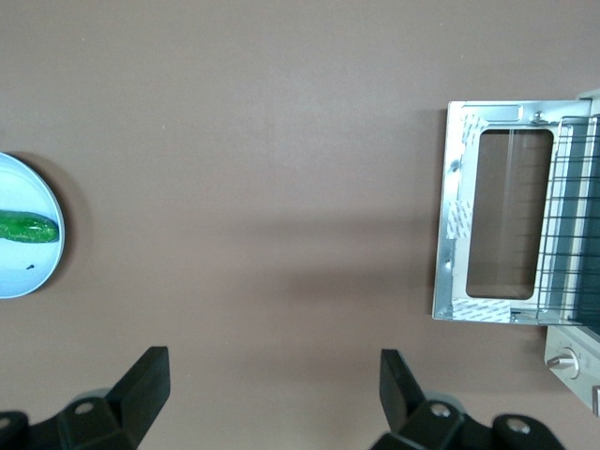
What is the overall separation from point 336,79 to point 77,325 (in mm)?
554

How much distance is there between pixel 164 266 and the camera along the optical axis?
1.805ft

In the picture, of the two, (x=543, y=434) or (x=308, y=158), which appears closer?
(x=543, y=434)

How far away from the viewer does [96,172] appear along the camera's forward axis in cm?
53.2

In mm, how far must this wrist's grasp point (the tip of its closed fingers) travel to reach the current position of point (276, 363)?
442

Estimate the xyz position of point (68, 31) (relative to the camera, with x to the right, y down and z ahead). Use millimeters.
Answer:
(-329, -272, 500)

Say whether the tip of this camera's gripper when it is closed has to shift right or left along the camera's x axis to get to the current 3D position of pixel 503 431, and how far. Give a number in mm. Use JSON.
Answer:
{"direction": "right", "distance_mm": 58}

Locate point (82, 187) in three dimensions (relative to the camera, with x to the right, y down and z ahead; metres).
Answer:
(-0.333, -0.057, 0.538)

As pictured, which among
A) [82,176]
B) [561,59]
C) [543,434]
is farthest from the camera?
[82,176]

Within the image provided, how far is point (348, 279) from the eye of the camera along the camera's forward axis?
0.533 m

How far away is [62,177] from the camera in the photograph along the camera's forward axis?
1.763 ft

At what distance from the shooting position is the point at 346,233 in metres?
0.521

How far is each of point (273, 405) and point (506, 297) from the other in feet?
1.296

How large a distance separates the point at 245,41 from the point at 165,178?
0.727ft

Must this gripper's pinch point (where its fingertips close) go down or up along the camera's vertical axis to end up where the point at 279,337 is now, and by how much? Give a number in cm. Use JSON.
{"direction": "down", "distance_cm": 11.9}

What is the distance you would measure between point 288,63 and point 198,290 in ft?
1.163

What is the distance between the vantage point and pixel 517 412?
550mm

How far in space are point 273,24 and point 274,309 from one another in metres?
0.403

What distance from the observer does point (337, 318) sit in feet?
1.786

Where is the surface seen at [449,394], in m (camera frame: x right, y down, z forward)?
(0.224, 0.261, 0.553)

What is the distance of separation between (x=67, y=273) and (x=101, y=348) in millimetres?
133

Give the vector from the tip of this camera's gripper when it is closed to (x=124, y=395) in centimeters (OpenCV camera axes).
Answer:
(-4.3, -0.3, -5.0)

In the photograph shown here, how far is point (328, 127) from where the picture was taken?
496 millimetres

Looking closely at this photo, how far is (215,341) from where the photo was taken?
566 millimetres

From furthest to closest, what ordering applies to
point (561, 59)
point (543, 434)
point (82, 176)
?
point (82, 176) > point (561, 59) > point (543, 434)

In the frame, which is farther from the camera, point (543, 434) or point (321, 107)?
point (321, 107)

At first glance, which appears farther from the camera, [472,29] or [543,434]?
[472,29]
